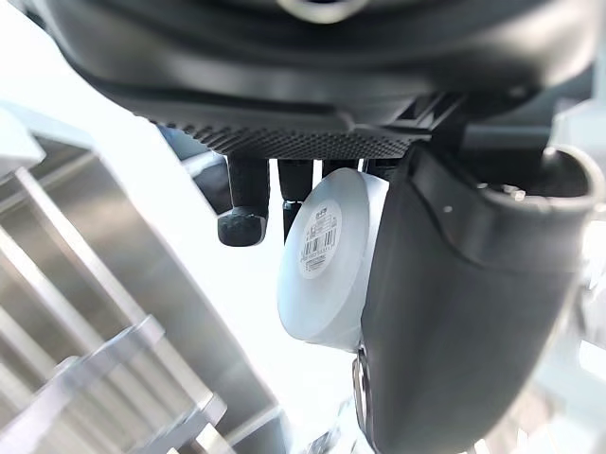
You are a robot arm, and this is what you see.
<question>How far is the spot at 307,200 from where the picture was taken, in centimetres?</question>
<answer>12.0</answer>
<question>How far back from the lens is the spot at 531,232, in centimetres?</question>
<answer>4.0</answer>
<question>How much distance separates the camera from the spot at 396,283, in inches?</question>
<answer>2.2</answer>
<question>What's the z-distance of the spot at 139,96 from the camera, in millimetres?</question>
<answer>49</answer>
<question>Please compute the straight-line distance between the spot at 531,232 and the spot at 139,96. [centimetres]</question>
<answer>6.6</answer>
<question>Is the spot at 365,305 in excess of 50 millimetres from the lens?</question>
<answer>Yes</answer>
